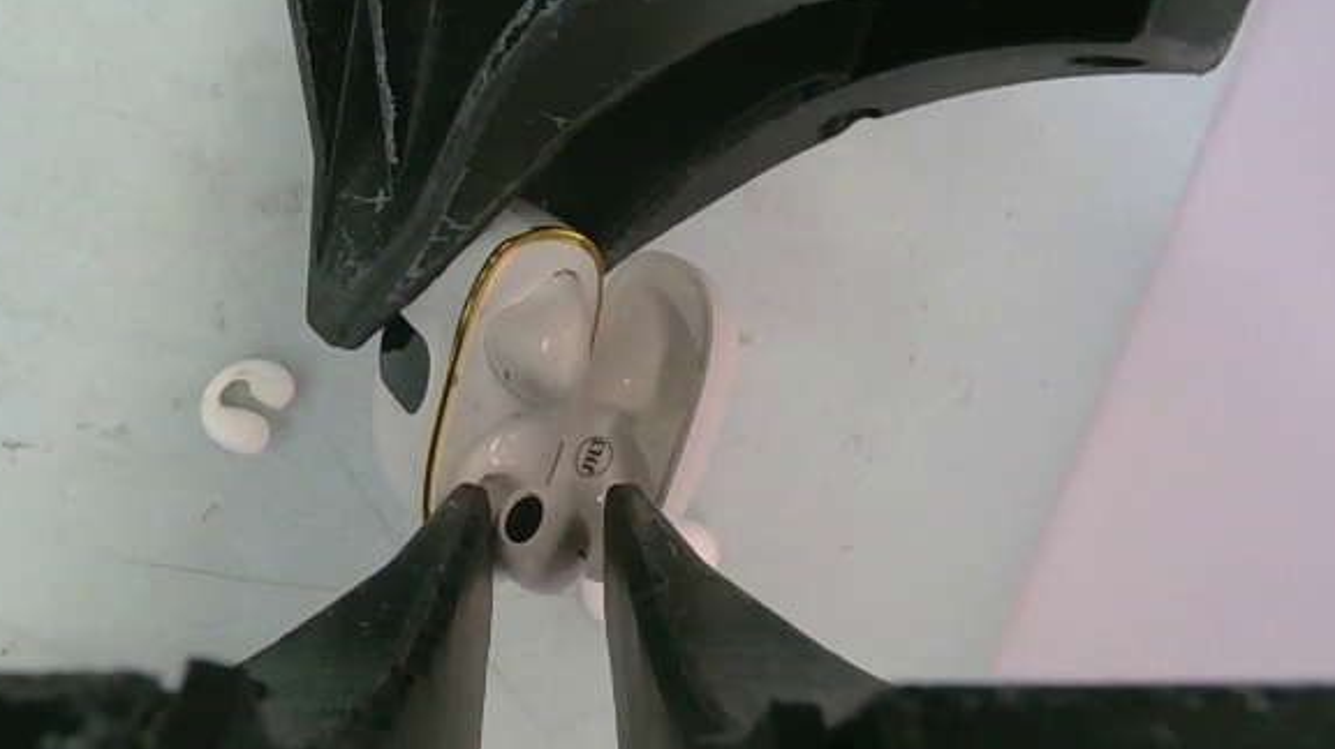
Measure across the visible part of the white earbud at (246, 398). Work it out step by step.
Real size ≈ 2.6 cm
Endpoints: (221, 444), (267, 361)
Size in pixels = √((267 - 221)² + (444 - 361)²) = 95 px
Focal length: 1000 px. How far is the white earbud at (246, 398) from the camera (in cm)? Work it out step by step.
Depth = focal length × real size / size in pixels = 1000 × 2.6 / 95 = 27.4 cm
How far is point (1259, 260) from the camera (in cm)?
63.1
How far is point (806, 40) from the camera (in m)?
0.119
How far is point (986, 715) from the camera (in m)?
0.033
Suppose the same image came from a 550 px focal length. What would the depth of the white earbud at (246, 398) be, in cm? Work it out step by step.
Depth = focal length × real size / size in pixels = 550 × 2.6 / 95 = 15.1 cm
